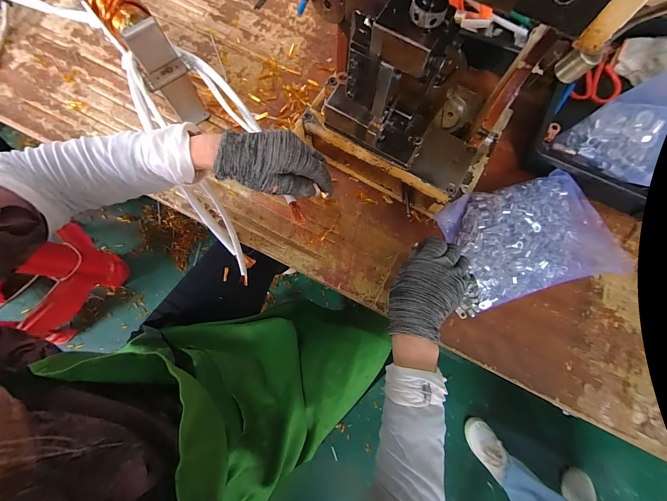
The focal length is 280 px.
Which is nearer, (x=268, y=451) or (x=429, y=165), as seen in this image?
(x=429, y=165)

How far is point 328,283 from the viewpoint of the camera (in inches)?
16.94

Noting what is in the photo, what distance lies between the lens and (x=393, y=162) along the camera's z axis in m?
0.386

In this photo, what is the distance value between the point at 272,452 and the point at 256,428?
4.3 cm

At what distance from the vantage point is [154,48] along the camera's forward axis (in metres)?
0.376

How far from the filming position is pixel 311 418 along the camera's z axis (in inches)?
19.12

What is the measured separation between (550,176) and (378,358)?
0.428 m

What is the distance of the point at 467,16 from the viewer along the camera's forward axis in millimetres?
472

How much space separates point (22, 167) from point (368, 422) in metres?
1.072

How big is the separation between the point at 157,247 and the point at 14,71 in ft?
2.372

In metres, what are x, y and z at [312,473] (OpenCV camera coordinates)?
(-0.074, 0.771, 0.981)

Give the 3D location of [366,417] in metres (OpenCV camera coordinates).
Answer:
(0.117, 0.593, 1.004)

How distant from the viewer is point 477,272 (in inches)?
16.40

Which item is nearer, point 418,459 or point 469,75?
point 418,459

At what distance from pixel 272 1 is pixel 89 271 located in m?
0.995

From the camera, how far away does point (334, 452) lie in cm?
99.5

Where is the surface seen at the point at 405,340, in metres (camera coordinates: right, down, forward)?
(0.084, 0.105, 0.330)

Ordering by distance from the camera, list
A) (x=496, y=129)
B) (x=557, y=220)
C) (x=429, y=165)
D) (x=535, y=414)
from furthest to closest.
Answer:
(x=535, y=414) > (x=496, y=129) > (x=557, y=220) > (x=429, y=165)

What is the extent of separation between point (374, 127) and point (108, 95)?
0.489m

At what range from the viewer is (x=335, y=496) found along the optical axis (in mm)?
758

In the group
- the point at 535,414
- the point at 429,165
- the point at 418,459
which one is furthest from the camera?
the point at 535,414

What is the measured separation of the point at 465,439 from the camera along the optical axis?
3.160 feet
